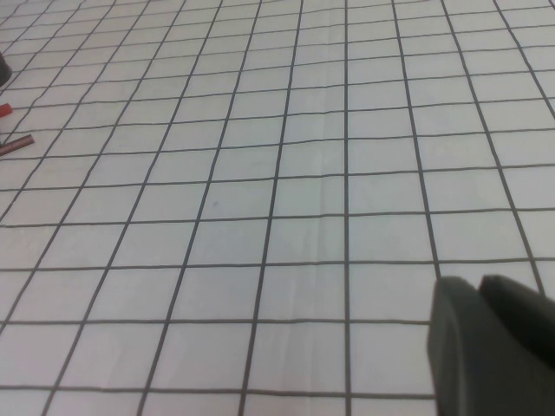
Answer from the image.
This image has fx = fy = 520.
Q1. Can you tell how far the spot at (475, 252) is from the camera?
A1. 292 mm

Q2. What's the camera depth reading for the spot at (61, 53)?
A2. 596 mm

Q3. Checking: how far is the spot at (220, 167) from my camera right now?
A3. 395 mm

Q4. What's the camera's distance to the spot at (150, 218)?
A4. 365 mm

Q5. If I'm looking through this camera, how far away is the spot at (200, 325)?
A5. 289 mm

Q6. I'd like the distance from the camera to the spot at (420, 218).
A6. 319 mm

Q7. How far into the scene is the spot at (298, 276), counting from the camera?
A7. 303 mm

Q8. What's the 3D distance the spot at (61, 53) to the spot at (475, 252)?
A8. 506 mm

